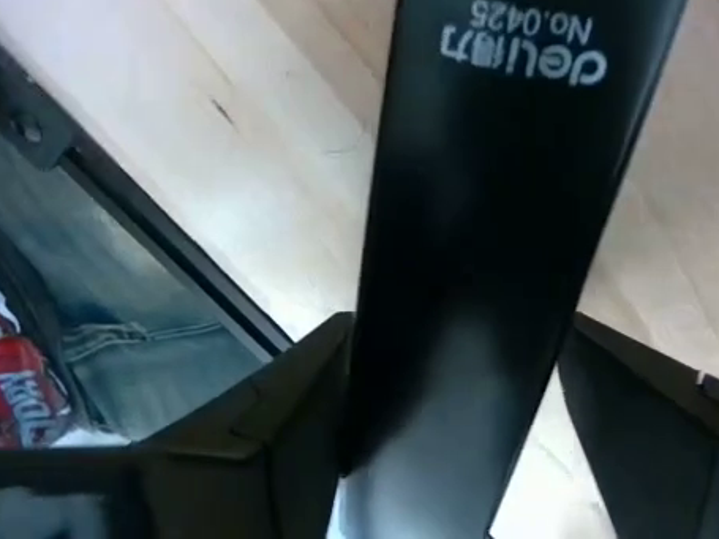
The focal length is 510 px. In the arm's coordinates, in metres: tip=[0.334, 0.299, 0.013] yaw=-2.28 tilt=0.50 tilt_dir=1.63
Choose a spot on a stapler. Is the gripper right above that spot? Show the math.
Stapler: pixel (501, 207)
Going straight down, the gripper lands at: (468, 336)
Offset right in the image ~ 0.006 m
Offset up in the image ~ 0.044 m
Image right, in the arm's axes = (cos(yaw), sin(yaw)) = (cos(-2.28), sin(-2.28)) = (-0.651, -0.759)
Image up, in the arm's axes = (-sin(yaw), cos(yaw)) = (0.759, -0.651)
Move = offset right * image right + offset up * image up = 0.006 * (-0.651, -0.759) + 0.044 * (0.759, -0.651) = (0.029, -0.033) m
Target = tip + move = (0.334, 0.299) + (0.029, -0.033) = (0.363, 0.266) m
Length of the move = sqrt(0.029**2 + (-0.033)**2) = 0.044 m
Lined up (within 0.02 m)? 0.044 >= 0.02, so no
